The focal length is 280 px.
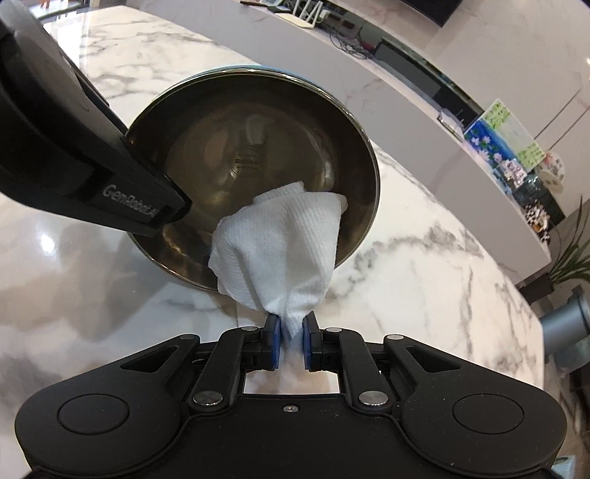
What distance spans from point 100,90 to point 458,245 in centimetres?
47.8

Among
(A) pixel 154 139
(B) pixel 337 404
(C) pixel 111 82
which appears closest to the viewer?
(B) pixel 337 404

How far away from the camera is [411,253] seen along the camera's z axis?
27.6 cm

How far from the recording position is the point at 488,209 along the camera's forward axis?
110.8cm

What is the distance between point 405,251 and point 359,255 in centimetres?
6.6

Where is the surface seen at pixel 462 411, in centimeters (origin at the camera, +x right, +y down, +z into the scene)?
(3.7, 3.7, 4.5)

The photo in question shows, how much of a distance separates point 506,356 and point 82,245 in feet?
1.482

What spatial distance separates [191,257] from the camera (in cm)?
15.3

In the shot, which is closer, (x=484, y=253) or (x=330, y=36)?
(x=484, y=253)

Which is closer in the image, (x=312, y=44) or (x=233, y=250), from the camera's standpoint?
(x=233, y=250)

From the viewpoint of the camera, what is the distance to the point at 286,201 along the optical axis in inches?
4.79

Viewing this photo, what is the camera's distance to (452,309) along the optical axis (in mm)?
259

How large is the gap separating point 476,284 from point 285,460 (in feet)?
1.177

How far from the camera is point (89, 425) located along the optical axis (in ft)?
0.118

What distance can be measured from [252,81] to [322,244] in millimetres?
74

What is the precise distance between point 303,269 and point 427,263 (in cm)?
20.5

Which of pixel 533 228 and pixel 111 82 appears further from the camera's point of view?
pixel 533 228

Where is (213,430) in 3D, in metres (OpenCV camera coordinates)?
(-0.016, 0.037, 0.045)

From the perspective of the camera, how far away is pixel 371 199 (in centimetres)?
11.8

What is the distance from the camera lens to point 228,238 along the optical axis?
12.6 cm

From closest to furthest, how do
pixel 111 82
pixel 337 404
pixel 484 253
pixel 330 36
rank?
1. pixel 337 404
2. pixel 111 82
3. pixel 484 253
4. pixel 330 36

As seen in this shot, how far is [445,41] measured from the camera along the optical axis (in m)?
0.960

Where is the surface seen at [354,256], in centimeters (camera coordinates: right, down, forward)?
(5.0, 1.4, 23.7)
